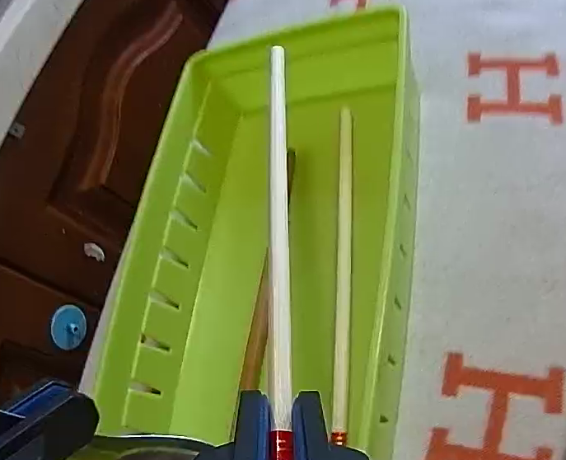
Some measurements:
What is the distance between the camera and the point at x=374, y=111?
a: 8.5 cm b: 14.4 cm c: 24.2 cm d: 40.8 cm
c
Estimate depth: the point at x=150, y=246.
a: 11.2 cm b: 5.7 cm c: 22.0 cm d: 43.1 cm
c
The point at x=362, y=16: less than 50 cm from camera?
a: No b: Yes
b
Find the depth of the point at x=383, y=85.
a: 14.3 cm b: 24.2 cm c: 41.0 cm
b
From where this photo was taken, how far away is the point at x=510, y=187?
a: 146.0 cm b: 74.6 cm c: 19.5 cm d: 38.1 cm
c
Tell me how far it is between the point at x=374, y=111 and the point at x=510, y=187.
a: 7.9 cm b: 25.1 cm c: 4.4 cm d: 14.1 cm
a
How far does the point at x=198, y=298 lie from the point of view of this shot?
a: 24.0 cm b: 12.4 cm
a
